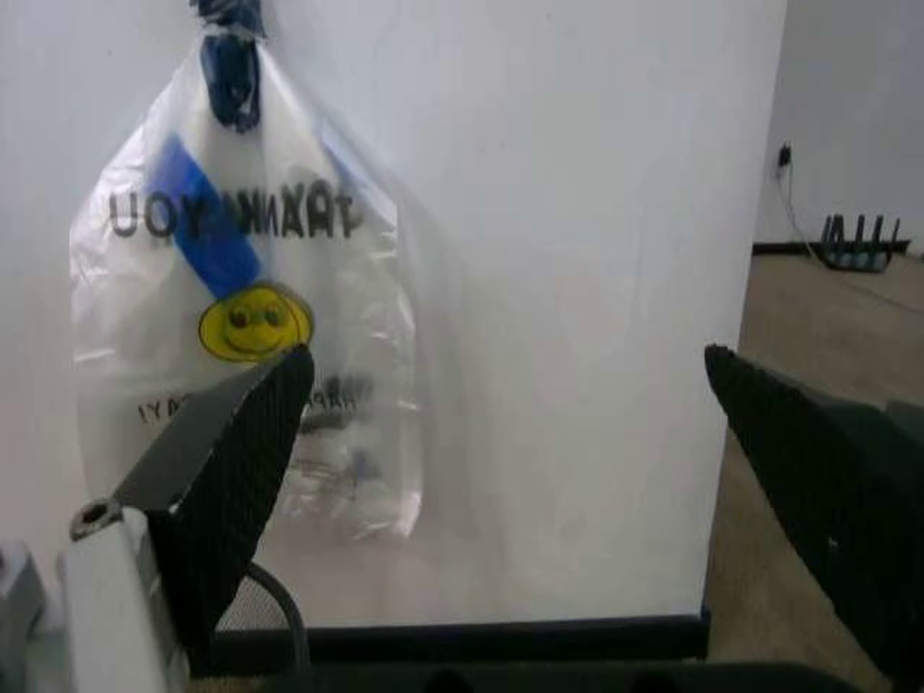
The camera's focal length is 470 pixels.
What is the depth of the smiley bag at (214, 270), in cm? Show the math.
Real size ≈ 28.7 cm
Edges: (71, 276), (397, 264)
Apparent size = sqrt((397 - 71)^2 + (276 - 264)^2) = 326 px
Depth = focal length * real size / apparent size = 470 * 28.7 / 326 = 41.4 cm
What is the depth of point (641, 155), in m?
0.46
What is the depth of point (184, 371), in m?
0.45
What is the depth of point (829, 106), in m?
2.26
